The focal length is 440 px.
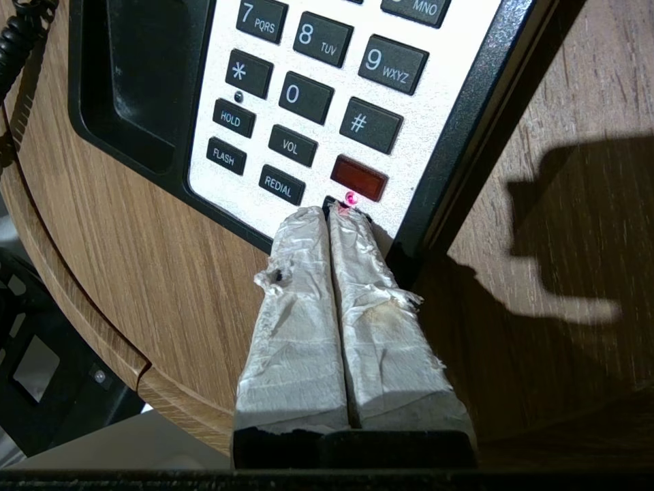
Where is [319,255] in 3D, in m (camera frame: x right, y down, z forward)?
(-0.002, 0.002, 0.101)

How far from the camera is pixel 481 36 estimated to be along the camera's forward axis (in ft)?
0.311

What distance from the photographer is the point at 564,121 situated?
12.4cm

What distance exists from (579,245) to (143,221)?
180 mm

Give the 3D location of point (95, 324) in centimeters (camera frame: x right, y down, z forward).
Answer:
(-12.8, 4.4, 23.1)

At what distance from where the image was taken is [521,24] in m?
0.091

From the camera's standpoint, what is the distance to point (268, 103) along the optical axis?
0.125 m

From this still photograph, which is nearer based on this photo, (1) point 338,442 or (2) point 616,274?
(1) point 338,442

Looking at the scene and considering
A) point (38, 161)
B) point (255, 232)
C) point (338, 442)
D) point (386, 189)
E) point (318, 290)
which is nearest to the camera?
point (338, 442)

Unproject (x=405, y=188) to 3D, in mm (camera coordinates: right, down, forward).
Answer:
(19, -14, 112)

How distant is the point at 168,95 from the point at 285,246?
0.292 ft

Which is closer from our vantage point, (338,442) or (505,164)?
(338,442)

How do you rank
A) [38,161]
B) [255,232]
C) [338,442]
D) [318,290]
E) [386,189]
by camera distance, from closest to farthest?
[338,442] → [318,290] → [386,189] → [255,232] → [38,161]

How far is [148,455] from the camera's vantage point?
0.290 m

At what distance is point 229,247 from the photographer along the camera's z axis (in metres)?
0.186

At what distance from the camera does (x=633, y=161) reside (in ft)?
0.392

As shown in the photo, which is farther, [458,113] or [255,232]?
[255,232]

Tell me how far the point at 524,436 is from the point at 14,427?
50.7 centimetres

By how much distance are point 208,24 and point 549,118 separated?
0.100 meters

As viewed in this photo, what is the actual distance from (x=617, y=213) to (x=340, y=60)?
84mm

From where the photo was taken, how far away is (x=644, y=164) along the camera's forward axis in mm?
119

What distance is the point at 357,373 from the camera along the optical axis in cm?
7.9

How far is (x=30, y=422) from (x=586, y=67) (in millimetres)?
539
